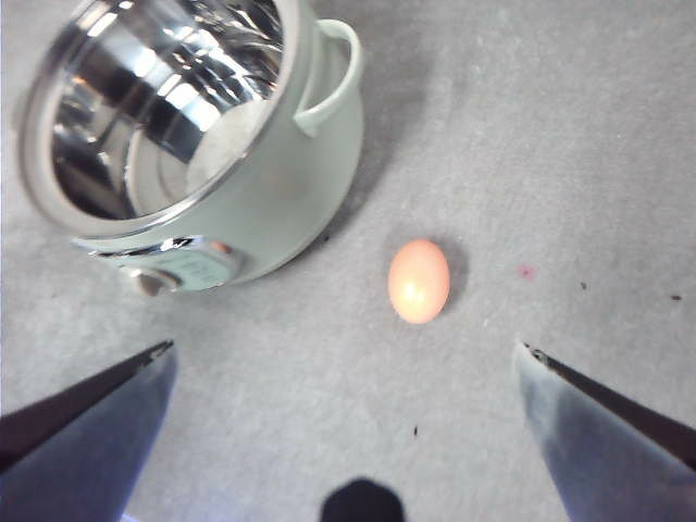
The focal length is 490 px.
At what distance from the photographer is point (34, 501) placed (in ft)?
0.251

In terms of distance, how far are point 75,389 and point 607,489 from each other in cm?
10.6

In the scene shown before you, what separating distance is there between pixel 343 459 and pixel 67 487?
28.5 cm

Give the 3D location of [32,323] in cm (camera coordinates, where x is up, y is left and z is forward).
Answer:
(-6.4, 32.6, 49.4)

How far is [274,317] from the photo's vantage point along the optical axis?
40.2cm

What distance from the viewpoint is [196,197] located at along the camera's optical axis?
0.943 feet

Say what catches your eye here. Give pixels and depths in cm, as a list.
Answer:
- egg (419,281): 32.9 cm

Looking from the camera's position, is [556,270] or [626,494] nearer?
[626,494]

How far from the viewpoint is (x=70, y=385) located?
45.3 centimetres

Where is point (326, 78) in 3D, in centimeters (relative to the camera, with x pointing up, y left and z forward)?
(11.2, 1.9, 30.5)

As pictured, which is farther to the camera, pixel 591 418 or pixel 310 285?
pixel 310 285

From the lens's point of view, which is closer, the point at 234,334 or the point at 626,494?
the point at 626,494

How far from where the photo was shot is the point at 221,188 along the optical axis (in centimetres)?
28.8

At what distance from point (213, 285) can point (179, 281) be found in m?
0.023

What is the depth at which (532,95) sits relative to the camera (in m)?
0.380

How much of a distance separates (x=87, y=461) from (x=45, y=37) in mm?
740

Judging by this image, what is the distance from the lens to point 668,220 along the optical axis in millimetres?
320

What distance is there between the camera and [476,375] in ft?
1.094
